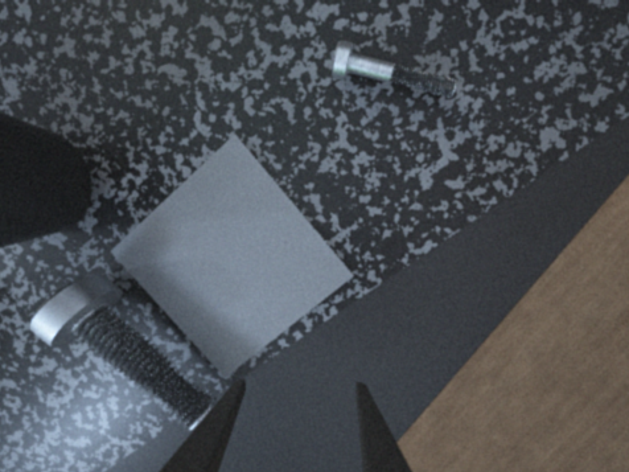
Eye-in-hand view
Prompt: Q: how far are the fingertips from the bolt at (116, 343) (cm)? Digits only.
Response: 9.7

Prompt: How far must I push the gripper forward so the fingertips line up with the tile (cm)? Digits only.
Response: 5.8

Prompt: Approach-axis distance from fingertips to the bolt at (387, 72), please. In cm, please. Digits only.
Response: 5.7

Prompt: Where's the tile relative to the claw, left or right?
Response: left

Prompt: How far left/right must the TCP travel to sit in line with the bolt at (387, 72) (cm)?
Response: 3.6 to the right

Prompt: What is the forward (approach-axis) distance from the jaw tips to pixel (608, 9) (cm)? Digits only.
Response: 6.8

Prompt: What horizontal-and-vertical displacement aligns the gripper with pixel (405, 197) (cm)?
Response: 4.8 to the right / 6.4 up

